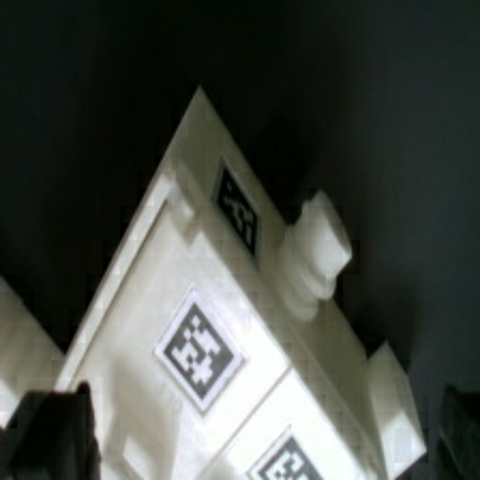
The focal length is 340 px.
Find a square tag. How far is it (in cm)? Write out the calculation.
Location: (198, 354)
Opposite edges: (172, 372), (224, 331)
Size in the image = √((224 - 172)² + (372 - 331)²) = 66 px
Real size ≈ 2.5 cm
Distance = focal length · real size / size in the image = 340 · 2.5 / 66 = 12.9 cm
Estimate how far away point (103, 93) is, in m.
0.165
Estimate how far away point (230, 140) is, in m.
0.161
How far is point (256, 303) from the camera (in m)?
0.122
